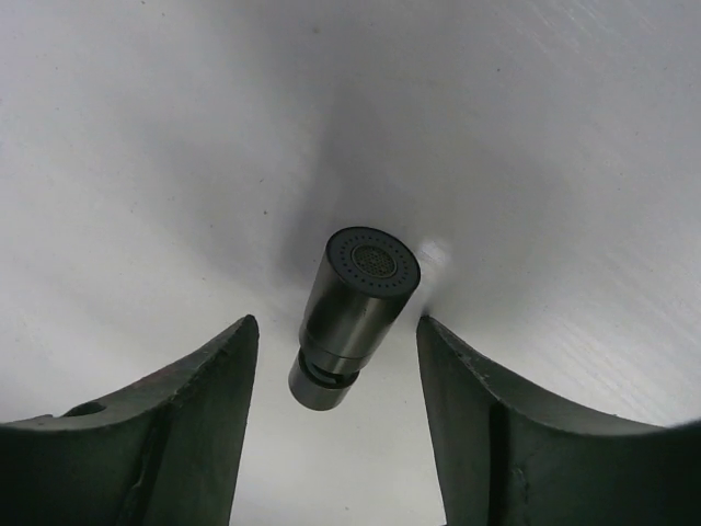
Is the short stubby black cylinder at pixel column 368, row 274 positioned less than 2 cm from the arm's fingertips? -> No.
